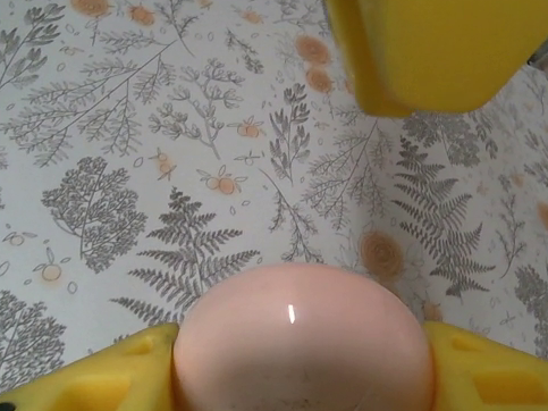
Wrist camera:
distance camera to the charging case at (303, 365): 0.069m
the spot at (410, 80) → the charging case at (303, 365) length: 0.047m
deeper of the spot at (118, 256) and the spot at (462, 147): the spot at (462, 147)
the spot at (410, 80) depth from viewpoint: 0.068m
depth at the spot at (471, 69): 0.065m
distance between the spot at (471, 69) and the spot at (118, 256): 0.238m
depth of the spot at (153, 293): 0.261m
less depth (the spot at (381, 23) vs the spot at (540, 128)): the spot at (381, 23)
